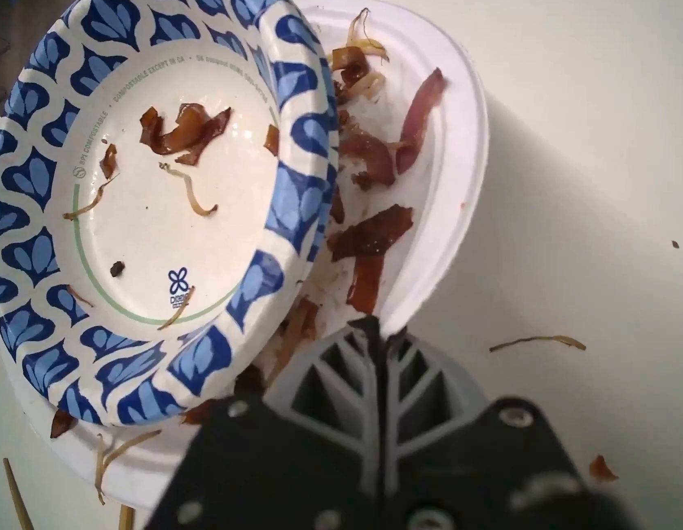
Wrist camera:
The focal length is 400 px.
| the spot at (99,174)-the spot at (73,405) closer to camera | The spot at (73,405) |
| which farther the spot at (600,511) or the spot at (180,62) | The spot at (180,62) |
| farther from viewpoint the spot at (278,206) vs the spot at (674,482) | The spot at (674,482) |
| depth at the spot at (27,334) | 16 centimetres |
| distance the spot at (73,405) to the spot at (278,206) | 11 centimetres |
